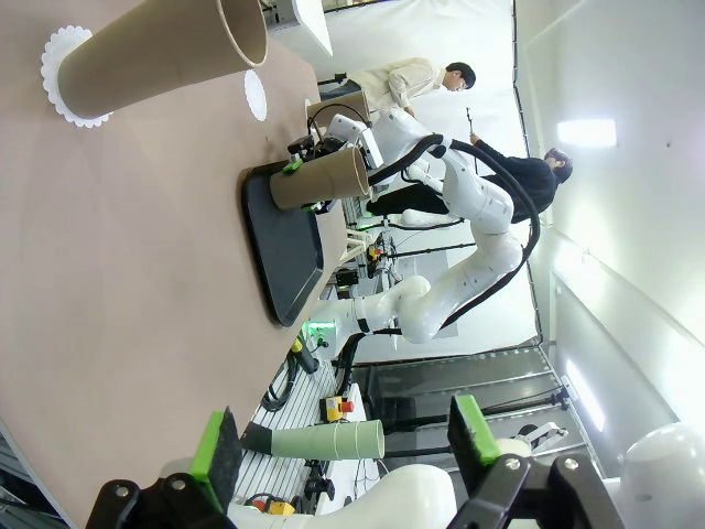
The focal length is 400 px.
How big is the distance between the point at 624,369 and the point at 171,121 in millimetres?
3025

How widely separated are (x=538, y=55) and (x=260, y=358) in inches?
129.58

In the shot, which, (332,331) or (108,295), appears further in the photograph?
(332,331)

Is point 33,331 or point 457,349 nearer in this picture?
point 33,331

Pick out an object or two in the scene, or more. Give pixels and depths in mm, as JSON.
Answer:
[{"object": "beige table", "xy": [133, 266], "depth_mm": 313}, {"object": "empty coaster", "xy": [255, 96], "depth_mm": 678}, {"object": "tray", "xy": [284, 248], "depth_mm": 752}]

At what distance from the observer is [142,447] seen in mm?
280

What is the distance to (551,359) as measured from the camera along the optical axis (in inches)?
139.79

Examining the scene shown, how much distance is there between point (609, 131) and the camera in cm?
203.6

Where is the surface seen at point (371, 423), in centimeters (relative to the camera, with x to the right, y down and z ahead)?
(5.7, 32.2, 81.5)

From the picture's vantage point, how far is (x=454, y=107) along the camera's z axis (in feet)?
9.230

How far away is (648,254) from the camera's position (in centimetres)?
190.4

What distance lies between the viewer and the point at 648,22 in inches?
53.26

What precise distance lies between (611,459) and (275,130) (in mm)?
3304

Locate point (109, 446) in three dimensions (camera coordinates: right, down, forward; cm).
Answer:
(-17.6, 13.0, 24.3)

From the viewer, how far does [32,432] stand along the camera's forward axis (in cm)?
17.9

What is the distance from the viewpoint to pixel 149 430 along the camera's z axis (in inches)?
11.55

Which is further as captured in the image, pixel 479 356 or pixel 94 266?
pixel 479 356

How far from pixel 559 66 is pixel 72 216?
125.27 inches
